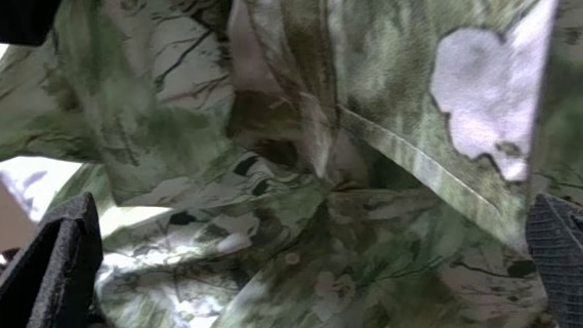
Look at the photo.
Where along the depth axis is pixel column 475, row 322, counting from the camera? (Unit: cm) Roughly is fine. Digits only.
51
Measure pixel column 475, row 322 to pixel column 258, row 280, straight line. (Unit: cm) Roughly is fine. Digits only.
18
Depth reading at pixel column 352, row 270? (Unit: cm) Roughly is fine. Digits only.
54
Distance between pixel column 178, row 258 and pixel column 352, row 270 please
(Unit: cm) Roughly is fine. Digits only.
15
